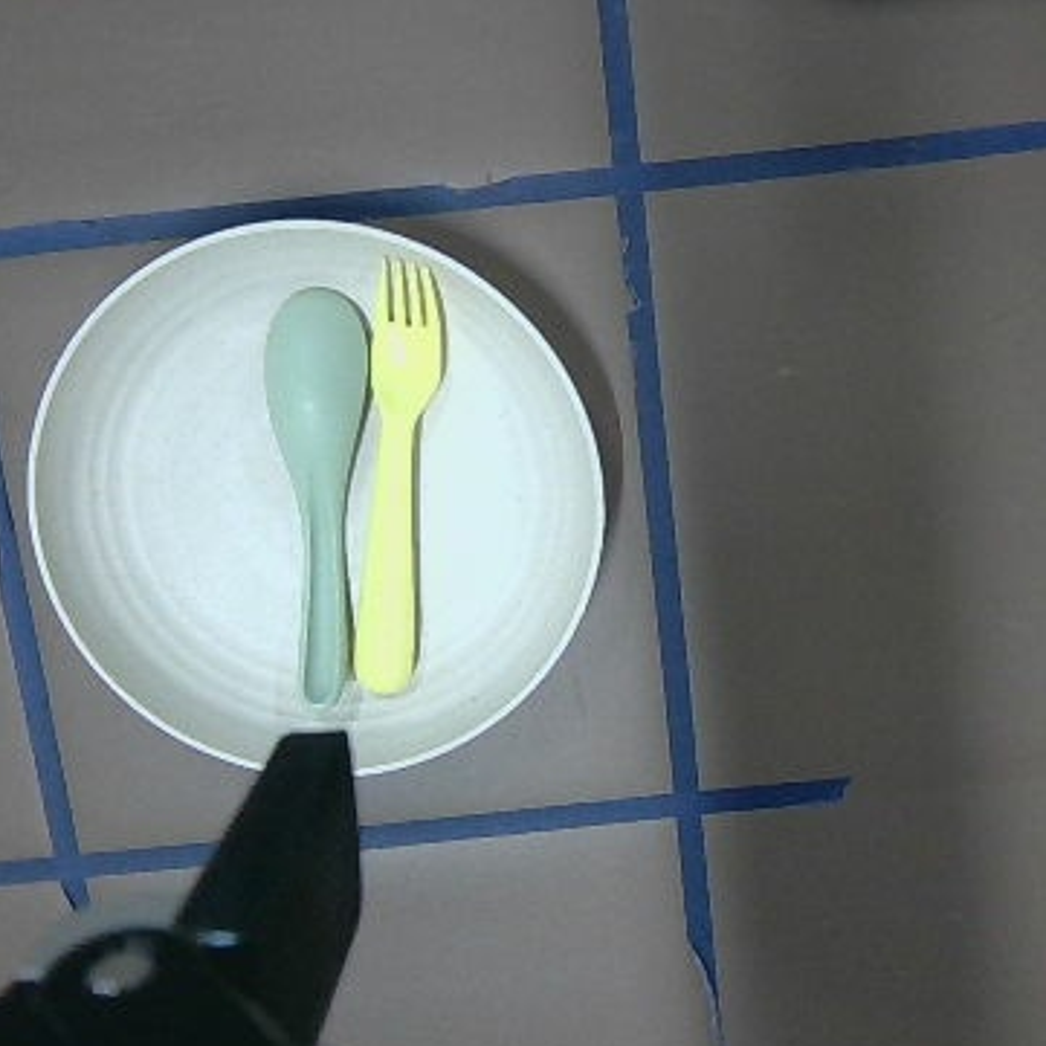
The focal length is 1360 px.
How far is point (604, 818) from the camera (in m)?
0.531
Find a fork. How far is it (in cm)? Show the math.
Position in the image: (409, 314)
Endpoints: (387, 694), (412, 266)
Size in pixels = √((412 - 387)² + (694 - 266)²) = 429 px
Real size ≈ 15.8 cm
Depth = focal length × real size / size in pixels = 1360 × 15.8 / 429 = 50.1 cm
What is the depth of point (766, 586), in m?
0.514
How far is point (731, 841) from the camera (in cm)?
53.3
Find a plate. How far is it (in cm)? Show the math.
Position in the image: (157, 482)
Endpoints: (30, 496), (601, 496)
Size in pixels = 601 - 30 = 571 px
Real size ≈ 20.3 cm
Depth = focal length × real size / size in pixels = 1360 × 20.3 / 571 = 48.4 cm
